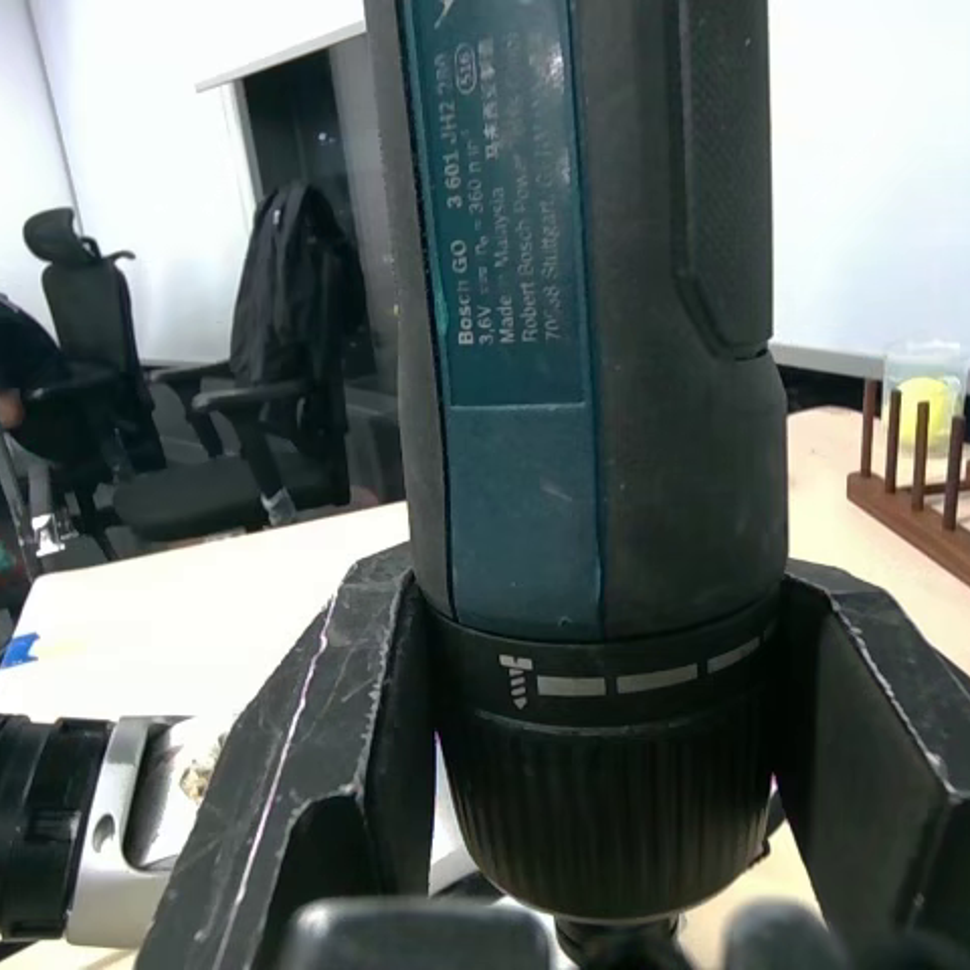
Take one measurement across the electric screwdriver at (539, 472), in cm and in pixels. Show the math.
Actual span: about 3.6 cm
Edges: (406, 479), (784, 461)
Span in the image = sqrt((784 - 406)^2 + (479 - 461)^2) = 378 px
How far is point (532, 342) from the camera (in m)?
0.067
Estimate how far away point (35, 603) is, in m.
0.596
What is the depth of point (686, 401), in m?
0.067
